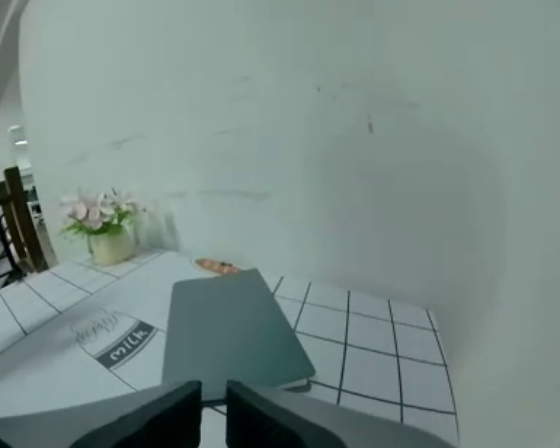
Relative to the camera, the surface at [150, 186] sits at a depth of 50.4 centimeters.
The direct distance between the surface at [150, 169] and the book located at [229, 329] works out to 44.8 centimeters.
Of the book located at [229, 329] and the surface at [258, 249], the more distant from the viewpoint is the surface at [258, 249].
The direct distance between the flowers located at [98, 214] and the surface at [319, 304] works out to 45.7 centimeters.
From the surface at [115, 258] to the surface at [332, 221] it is 47.2 centimeters.
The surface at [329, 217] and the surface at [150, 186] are 43.4 centimeters apart.
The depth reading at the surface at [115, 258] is 41.1 centimeters.
